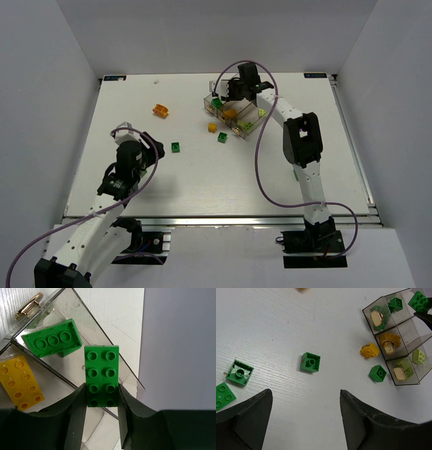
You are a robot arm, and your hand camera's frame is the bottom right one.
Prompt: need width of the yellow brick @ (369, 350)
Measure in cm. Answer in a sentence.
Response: The real width of the yellow brick @ (369, 350) is roughly 4 cm.

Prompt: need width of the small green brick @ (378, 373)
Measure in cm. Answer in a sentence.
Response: The real width of the small green brick @ (378, 373) is roughly 4 cm.

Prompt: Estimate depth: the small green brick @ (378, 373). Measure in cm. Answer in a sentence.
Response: The camera is separated from the small green brick @ (378, 373) by 38 cm.

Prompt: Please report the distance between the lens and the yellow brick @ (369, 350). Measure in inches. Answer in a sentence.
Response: The z-distance from the camera to the yellow brick @ (369, 350) is 15 in.

